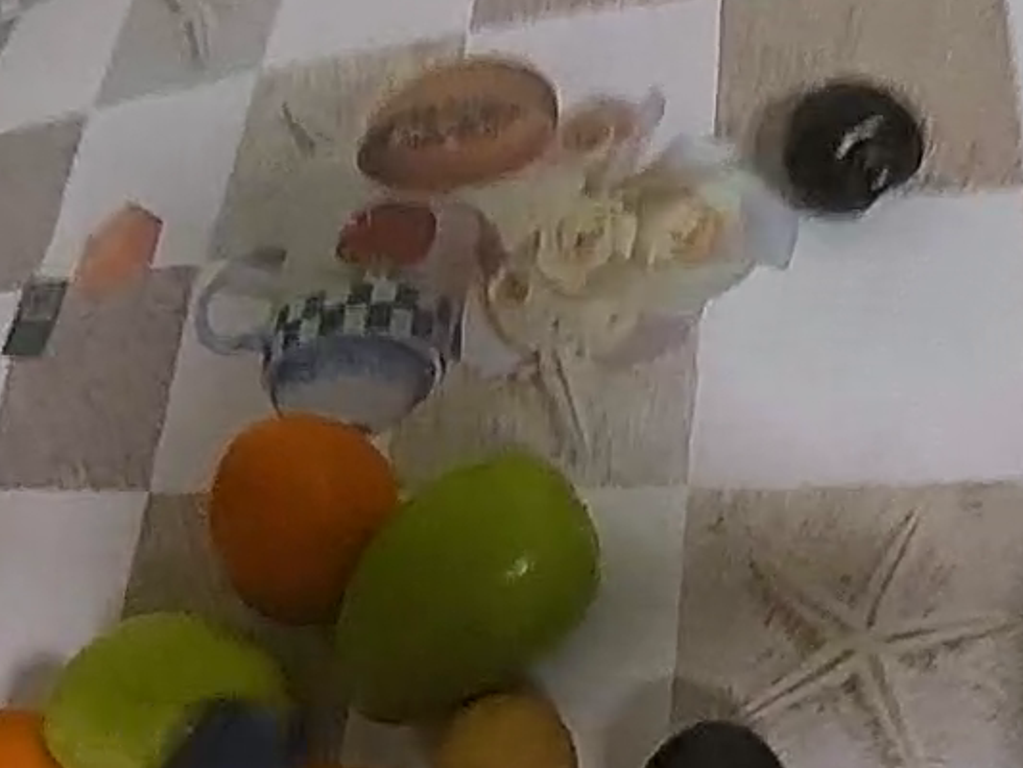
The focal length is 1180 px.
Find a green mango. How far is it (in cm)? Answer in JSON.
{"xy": [471, 588], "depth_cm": 19.1}
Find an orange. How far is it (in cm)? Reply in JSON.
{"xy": [298, 515], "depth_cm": 20.6}
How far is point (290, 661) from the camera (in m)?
0.229
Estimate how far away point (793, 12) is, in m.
0.260
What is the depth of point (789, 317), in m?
0.229
